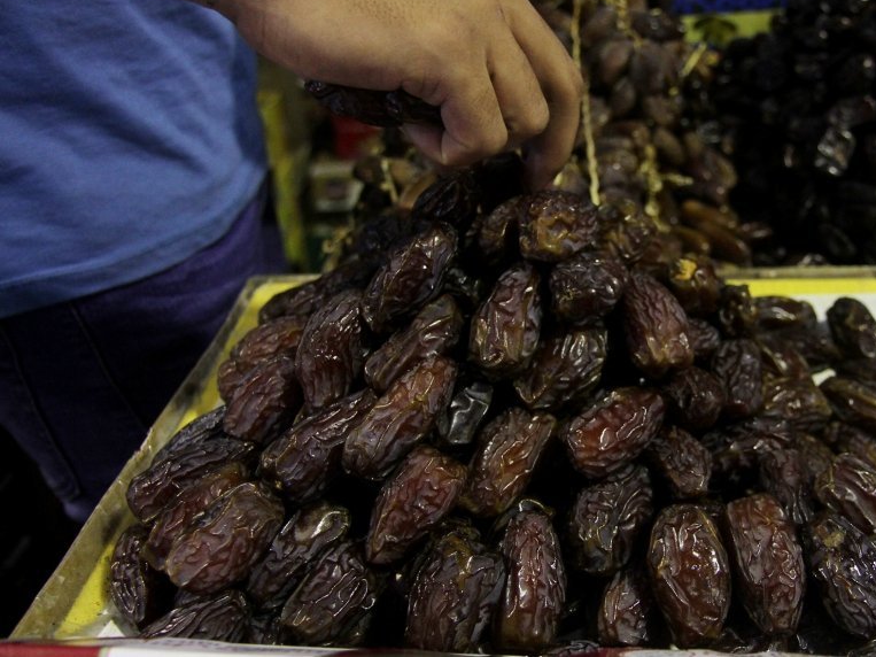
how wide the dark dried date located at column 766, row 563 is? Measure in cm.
About 2.2 centimeters.

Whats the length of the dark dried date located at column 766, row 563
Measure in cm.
About 4.4 centimeters.

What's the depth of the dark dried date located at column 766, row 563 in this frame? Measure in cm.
About 32.4 centimeters.

